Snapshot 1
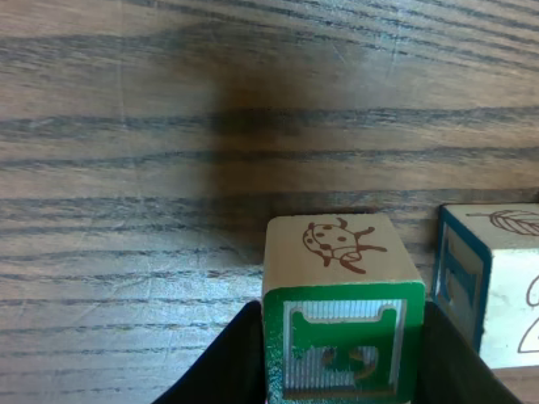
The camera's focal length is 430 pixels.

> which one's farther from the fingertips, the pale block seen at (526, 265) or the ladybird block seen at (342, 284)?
The pale block
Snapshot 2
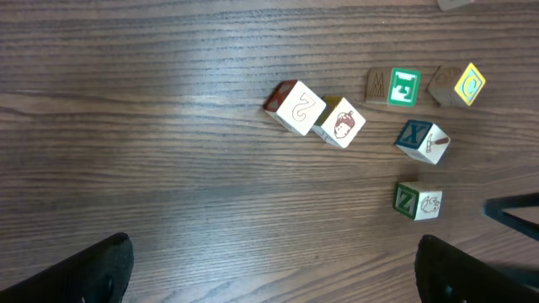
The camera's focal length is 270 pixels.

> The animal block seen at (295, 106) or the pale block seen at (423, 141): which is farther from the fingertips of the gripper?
The pale block
